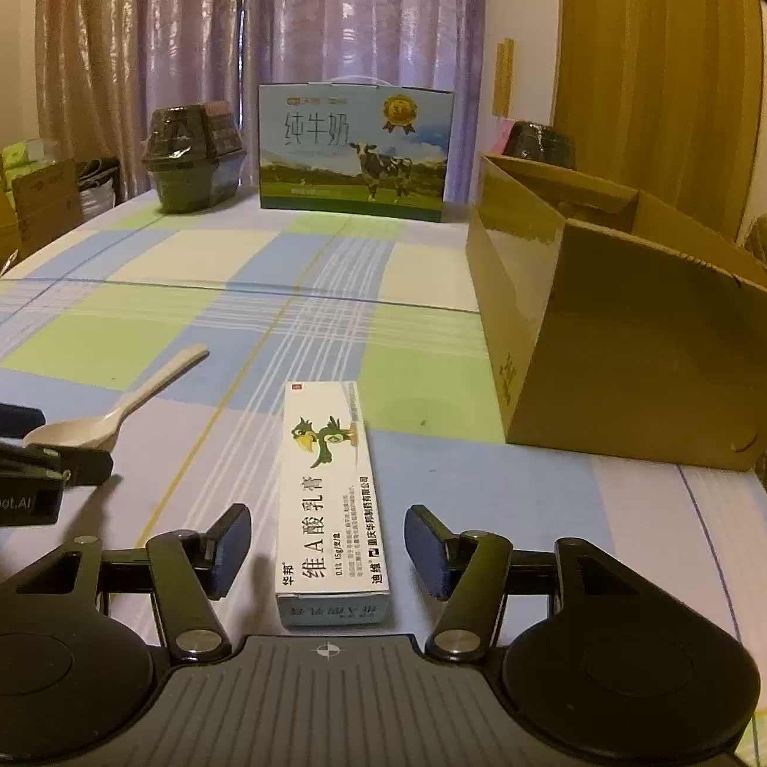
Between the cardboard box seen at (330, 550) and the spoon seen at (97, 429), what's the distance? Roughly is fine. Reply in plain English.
The distance is about 17 centimetres.

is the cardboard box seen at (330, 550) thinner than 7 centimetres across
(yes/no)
Yes.

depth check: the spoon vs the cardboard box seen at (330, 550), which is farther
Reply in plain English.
the spoon

